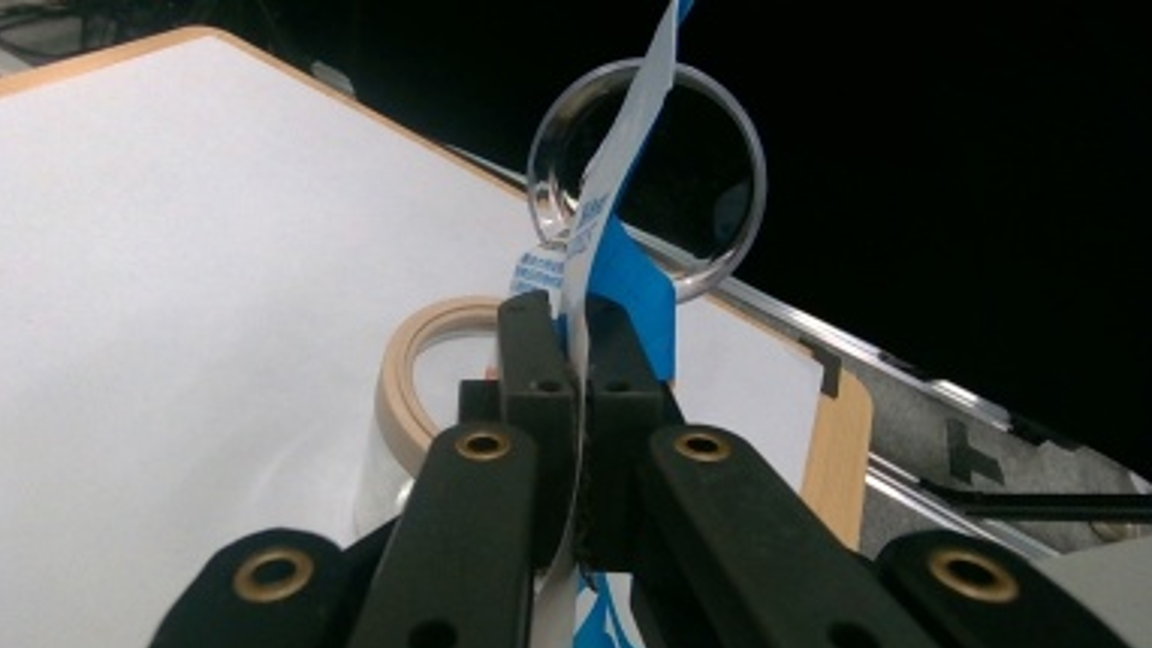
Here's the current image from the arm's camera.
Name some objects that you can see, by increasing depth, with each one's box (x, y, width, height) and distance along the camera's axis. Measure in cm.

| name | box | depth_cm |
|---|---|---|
| masking tape roll | [374, 295, 127, 181] | 19.3 |
| shiny metal ring | [525, 57, 244, 244] | 22.5 |

